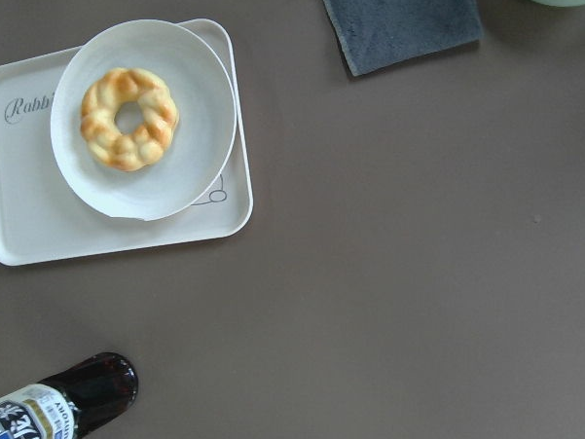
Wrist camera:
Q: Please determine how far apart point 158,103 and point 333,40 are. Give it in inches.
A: Approx. 7.1 in
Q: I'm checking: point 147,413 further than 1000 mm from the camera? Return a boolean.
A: False
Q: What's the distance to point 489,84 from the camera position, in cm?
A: Approx. 40.6 cm
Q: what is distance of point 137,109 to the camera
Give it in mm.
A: Approx. 468 mm
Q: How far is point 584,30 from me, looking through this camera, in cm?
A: Approx. 38.9 cm
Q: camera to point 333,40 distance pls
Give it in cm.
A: Approx. 43.6 cm
